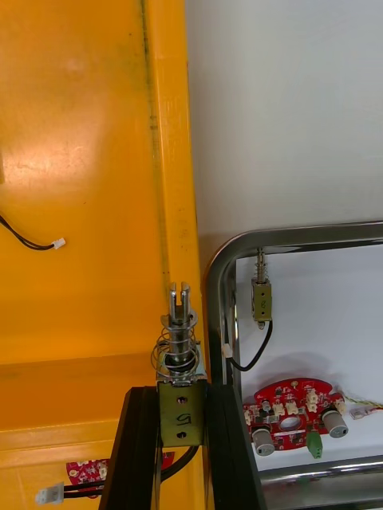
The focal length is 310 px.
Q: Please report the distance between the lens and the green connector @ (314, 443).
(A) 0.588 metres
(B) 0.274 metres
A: B
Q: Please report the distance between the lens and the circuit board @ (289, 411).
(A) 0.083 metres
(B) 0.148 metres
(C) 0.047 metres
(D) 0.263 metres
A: D
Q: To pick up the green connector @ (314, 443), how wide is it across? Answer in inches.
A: 0.5 inches
